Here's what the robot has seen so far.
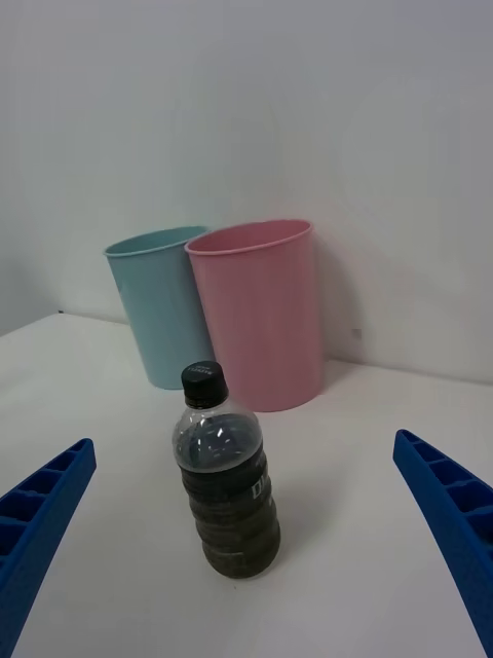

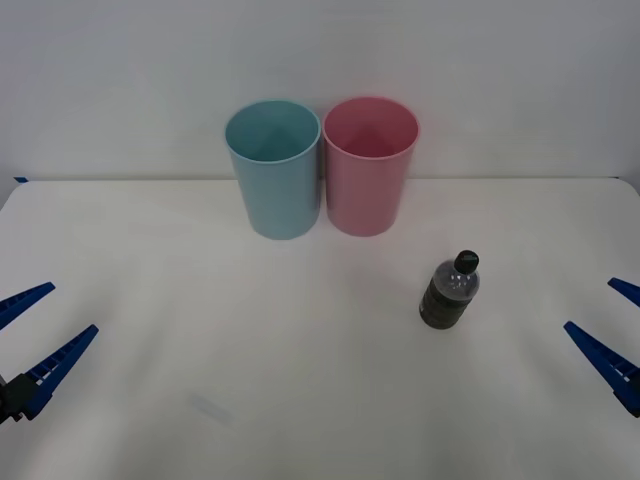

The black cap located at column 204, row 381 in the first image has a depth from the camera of 28 centimeters.
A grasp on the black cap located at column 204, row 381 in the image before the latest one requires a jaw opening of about 3 centimeters.
